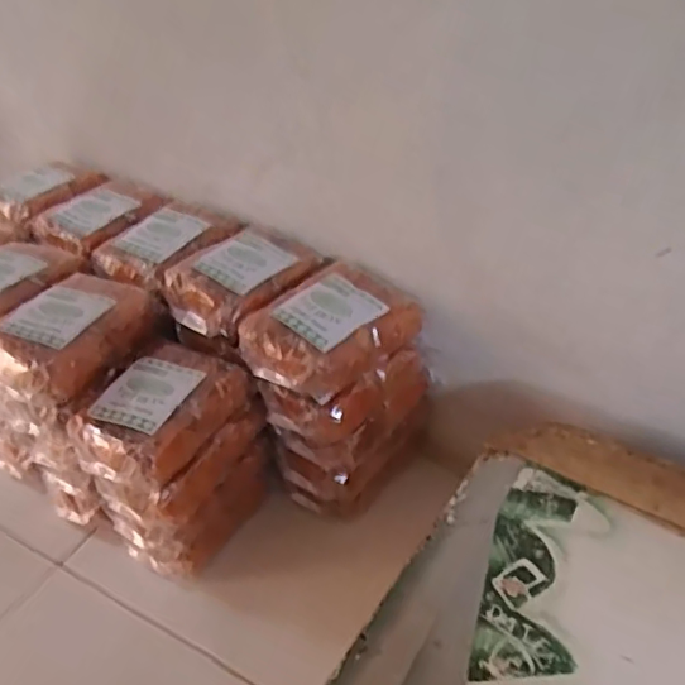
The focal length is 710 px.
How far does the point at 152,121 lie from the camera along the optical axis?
1.013 metres

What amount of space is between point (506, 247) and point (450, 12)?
0.226 m

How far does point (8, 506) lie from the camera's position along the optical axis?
1.094 meters

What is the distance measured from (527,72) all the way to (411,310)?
11.62 inches

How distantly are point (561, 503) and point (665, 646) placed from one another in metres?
0.150

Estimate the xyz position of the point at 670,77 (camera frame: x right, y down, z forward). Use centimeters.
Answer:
(23.8, -19.2, 51.5)

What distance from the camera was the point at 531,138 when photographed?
628 millimetres

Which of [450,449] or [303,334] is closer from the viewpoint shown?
[303,334]

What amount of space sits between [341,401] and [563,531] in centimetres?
26.1

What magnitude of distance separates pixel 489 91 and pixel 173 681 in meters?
0.686

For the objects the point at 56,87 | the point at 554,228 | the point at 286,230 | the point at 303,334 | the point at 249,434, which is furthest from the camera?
the point at 56,87

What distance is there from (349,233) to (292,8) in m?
0.254

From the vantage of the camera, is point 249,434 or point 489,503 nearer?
point 489,503

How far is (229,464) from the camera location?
0.829 meters

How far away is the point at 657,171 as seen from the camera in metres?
0.560

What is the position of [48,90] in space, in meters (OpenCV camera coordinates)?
(-0.493, -0.423, 1.175)

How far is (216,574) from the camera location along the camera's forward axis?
2.843 feet

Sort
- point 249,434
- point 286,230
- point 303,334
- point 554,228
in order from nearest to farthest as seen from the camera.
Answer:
point 554,228 < point 303,334 < point 249,434 < point 286,230

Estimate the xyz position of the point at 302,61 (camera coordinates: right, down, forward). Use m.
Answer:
(-0.043, -0.300, 0.751)

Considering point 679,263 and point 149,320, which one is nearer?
point 679,263

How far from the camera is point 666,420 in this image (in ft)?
2.262

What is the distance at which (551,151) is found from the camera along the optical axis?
0.620m

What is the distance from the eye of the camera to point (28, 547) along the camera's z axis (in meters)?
1.093
